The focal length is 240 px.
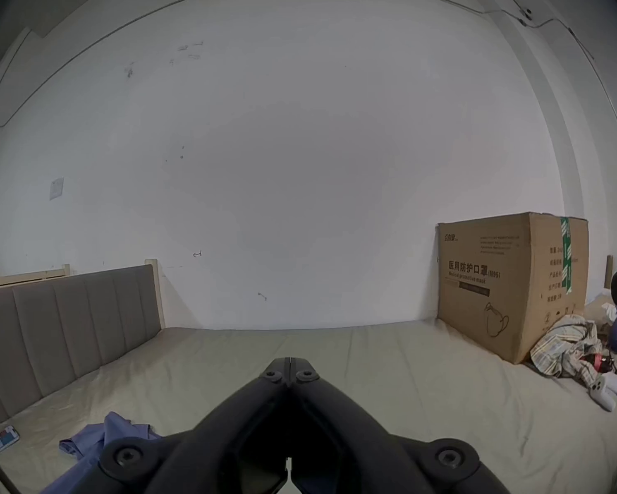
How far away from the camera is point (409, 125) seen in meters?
1.126

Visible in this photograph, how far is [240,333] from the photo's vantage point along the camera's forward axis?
3.444 ft

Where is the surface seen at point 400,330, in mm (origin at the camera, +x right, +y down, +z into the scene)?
(434, 379, 993)

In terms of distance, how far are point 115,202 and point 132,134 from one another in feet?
1.507

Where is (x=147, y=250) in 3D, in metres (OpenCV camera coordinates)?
(-0.908, 0.013, 1.116)

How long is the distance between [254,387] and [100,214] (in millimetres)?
1687

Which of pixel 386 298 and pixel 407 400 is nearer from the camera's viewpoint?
pixel 407 400

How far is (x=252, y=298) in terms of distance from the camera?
112.8 centimetres

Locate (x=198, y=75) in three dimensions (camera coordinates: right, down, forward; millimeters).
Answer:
(-660, -1094, 1112)

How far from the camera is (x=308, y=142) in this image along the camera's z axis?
44.27 inches

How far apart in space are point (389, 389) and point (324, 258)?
2.252 feet

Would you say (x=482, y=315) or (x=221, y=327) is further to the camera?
(x=221, y=327)

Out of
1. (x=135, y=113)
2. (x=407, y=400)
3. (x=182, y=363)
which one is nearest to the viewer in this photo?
(x=407, y=400)

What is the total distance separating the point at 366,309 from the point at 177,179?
4.000 ft

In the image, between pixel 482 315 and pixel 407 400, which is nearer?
pixel 407 400

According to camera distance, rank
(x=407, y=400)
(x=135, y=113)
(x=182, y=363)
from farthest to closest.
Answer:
1. (x=135, y=113)
2. (x=182, y=363)
3. (x=407, y=400)

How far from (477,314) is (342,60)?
1505 millimetres

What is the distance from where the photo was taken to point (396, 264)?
1.138 meters

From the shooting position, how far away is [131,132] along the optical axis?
110.7 centimetres

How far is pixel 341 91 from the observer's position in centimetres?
112.2

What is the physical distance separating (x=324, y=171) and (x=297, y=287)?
1.933ft

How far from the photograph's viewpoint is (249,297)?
3.702 feet

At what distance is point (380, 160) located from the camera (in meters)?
1.129
